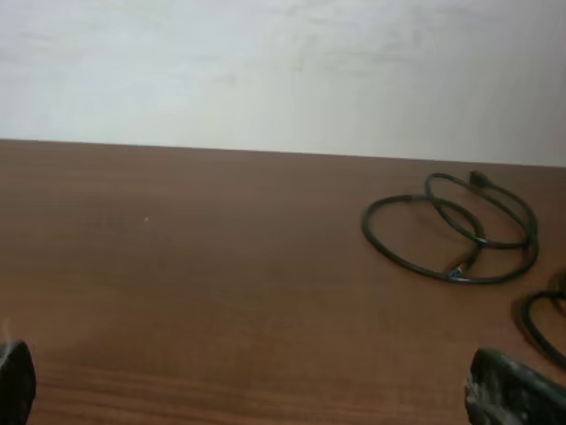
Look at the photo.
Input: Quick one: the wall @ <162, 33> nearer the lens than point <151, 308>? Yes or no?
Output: No.
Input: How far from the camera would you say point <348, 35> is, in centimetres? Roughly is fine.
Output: 55
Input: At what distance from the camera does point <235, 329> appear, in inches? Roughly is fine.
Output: 13
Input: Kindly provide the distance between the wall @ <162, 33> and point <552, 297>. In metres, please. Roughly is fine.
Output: 0.51
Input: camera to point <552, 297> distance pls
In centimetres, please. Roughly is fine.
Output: 39
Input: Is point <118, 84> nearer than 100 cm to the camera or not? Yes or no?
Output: Yes.
